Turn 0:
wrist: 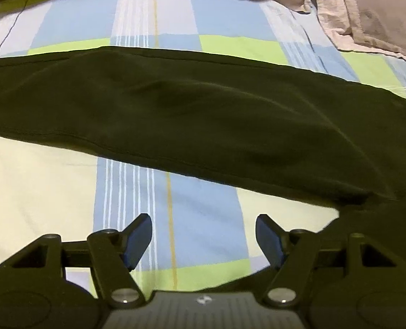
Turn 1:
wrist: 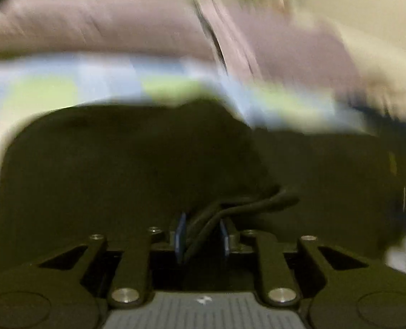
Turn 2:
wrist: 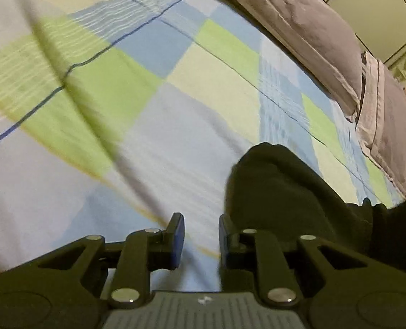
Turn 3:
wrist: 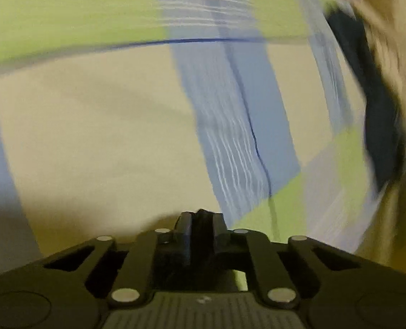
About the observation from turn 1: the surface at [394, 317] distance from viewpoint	0.043 metres
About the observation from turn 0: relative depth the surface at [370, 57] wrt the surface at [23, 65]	0.142 metres
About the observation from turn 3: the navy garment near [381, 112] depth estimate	0.530 metres
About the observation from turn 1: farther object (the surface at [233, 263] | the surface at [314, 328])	The surface at [233, 263]
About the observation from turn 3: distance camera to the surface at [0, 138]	0.118 metres
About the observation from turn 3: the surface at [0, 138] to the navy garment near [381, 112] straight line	0.689 metres
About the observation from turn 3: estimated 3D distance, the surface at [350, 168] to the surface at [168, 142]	0.382 metres
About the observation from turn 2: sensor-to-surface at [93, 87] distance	0.214 metres
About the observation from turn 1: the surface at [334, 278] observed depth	0.063 metres
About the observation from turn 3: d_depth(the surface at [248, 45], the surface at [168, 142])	0.066 metres
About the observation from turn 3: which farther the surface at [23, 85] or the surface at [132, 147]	The surface at [132, 147]
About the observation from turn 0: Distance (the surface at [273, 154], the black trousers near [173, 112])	0.122 metres
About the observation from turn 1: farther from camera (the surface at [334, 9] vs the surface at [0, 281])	The surface at [334, 9]
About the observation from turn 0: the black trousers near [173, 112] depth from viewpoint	0.301 metres
